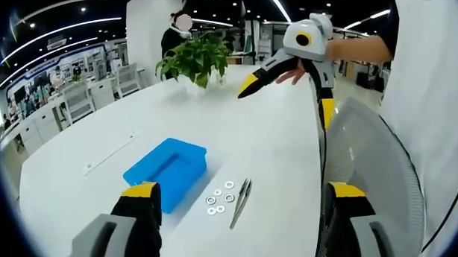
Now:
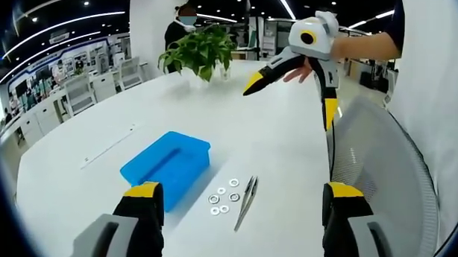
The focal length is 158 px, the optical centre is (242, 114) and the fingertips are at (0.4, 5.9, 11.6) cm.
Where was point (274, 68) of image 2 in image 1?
[269, 70]
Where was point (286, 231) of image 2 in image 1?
[278, 229]
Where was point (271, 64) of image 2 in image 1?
[265, 66]
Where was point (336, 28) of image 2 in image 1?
[330, 30]
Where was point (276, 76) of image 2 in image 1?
[270, 78]
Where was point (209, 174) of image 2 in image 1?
[206, 178]
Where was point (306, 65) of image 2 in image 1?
[300, 67]
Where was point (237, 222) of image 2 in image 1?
[232, 222]
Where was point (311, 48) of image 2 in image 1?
[306, 49]
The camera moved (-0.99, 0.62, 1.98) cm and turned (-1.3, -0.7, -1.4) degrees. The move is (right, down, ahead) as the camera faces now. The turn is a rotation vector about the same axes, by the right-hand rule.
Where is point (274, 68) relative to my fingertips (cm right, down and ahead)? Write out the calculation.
Match in image 1: (269, 70)
Lens distortion: small
Corrected for the turn = (269, 70) rotated by (1.3, 0.7, 1.4) degrees = (272, 67)
Parallax in x = 272 - 274 = -2 px, too small to triangulate
Depth by eye ≈ 27.1 cm
Right of the camera ≈ 5.9 cm
Down from the camera ≈ -8.3 cm
Offset = (right, down, depth) - fingertips = (5.9, -8.3, 27.1) - (0.4, 5.9, 11.6) = (5.5, -14.2, 15.5) cm
Between the fingers? no
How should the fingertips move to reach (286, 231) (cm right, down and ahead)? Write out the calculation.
Match in image 1: (278, 229)
Lens distortion: too large to triangulate
Depth by eye ≈ 18.6 cm
Right of the camera ≈ 6.8 cm
Down from the camera ≈ 18.0 cm
Offset = (right, down, depth) - fingertips = (6.8, 18.0, 18.6) - (0.4, 5.9, 11.6) = (6.4, 12.1, 7.0) cm
Between the fingers? no
